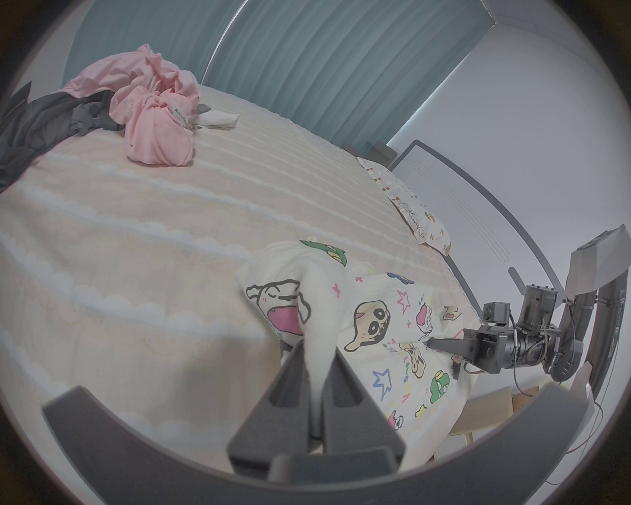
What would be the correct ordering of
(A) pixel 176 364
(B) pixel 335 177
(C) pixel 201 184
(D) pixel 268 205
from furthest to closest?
(B) pixel 335 177 > (D) pixel 268 205 > (C) pixel 201 184 > (A) pixel 176 364

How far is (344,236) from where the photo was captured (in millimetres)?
307

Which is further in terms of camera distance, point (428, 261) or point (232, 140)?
point (428, 261)

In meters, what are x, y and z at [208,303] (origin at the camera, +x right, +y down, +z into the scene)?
(-0.085, 0.041, 0.120)

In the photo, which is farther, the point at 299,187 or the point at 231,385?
the point at 299,187

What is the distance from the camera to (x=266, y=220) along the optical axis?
0.22 meters

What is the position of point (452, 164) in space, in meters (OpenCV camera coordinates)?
(0.927, -0.593, 0.870)

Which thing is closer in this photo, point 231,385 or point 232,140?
point 231,385

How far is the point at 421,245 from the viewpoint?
0.64 meters

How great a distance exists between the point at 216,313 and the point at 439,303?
1.677 feet

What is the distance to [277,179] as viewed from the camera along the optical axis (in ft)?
1.00

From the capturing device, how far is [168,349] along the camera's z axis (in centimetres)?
8.3

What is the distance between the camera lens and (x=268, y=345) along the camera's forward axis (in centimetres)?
12.6

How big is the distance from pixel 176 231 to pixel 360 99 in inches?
64.79

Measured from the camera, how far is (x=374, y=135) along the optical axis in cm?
141.4

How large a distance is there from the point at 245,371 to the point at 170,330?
0.202 feet

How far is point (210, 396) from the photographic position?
0.08 metres

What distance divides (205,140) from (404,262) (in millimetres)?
527

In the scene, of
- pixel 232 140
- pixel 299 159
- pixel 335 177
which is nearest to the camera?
pixel 232 140

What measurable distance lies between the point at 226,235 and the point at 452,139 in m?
1.53

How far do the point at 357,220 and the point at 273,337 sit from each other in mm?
327

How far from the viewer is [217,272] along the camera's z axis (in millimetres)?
140

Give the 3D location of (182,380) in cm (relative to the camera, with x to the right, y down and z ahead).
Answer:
(-8.6, 8.3, 7.6)
